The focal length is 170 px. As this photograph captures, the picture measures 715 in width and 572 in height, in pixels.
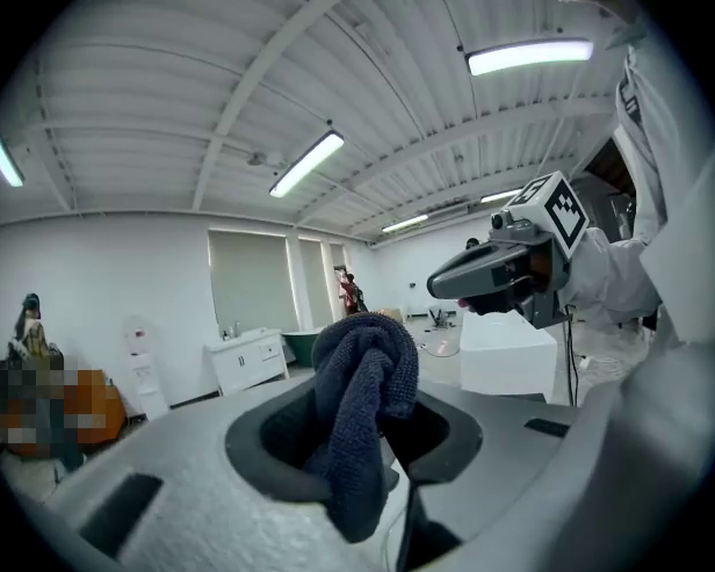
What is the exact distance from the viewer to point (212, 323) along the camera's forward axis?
6.681 feet

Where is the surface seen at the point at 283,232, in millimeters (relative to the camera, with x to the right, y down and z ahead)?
(-1491, -1093, 3307)

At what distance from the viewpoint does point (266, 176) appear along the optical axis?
1963 mm

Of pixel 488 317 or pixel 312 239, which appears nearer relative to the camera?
pixel 488 317

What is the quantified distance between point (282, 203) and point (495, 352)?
11.303ft

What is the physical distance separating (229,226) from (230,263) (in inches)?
25.09

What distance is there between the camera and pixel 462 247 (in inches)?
162.04

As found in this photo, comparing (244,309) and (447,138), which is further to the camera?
(244,309)

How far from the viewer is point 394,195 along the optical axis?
3188 mm

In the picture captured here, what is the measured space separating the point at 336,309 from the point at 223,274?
2540mm

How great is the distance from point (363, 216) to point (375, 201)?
2.102 feet

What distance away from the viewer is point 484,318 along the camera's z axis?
5.999ft

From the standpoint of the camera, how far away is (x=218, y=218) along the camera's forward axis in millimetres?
2270

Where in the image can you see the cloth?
[363,392]

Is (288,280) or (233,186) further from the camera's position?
(288,280)

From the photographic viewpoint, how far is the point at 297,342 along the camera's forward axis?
2.625 m

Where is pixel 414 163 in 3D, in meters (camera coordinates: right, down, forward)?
(0.868, -1.843, 2.253)

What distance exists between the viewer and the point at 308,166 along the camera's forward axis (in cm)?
159.8
